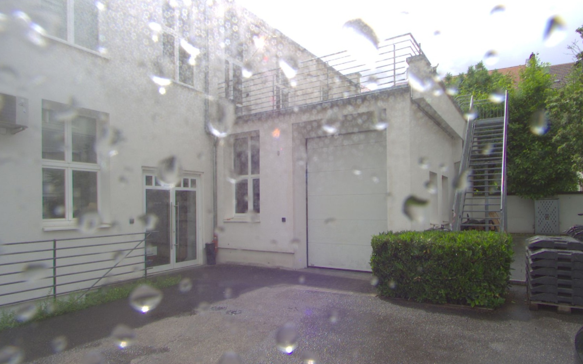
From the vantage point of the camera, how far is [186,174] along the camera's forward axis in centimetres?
1003

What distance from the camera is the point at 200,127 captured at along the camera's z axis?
34.3 ft

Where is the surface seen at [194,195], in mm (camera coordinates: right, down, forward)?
(-3114, 407, 11549)

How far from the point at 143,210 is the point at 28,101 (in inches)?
128

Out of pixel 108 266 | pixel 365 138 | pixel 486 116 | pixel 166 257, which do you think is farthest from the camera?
pixel 486 116

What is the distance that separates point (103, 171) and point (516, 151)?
1633cm

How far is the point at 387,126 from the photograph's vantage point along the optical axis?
8.08 m

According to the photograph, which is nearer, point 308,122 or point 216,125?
point 308,122

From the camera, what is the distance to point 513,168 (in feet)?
51.8

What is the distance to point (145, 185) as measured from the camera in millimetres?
8941

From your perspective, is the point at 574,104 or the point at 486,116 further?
the point at 486,116

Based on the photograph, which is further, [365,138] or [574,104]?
[574,104]

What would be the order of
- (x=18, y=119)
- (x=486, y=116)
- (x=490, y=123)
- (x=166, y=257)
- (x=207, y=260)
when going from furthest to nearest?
(x=486, y=116) → (x=490, y=123) → (x=166, y=257) → (x=207, y=260) → (x=18, y=119)

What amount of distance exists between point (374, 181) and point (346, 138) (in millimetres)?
1316

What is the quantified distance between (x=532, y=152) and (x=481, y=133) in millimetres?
3303

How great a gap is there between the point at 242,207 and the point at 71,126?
16.4 feet

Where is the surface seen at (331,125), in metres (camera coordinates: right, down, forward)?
(1.01, -1.41, 9.40)

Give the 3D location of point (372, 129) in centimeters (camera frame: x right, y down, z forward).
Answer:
(194, -120, 882)

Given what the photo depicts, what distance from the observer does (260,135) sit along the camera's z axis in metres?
9.89

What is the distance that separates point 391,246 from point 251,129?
5.57 meters

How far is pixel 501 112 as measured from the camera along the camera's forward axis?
664 inches

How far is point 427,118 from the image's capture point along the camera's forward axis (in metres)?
9.05

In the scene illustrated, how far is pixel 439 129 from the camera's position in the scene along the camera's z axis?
10343mm
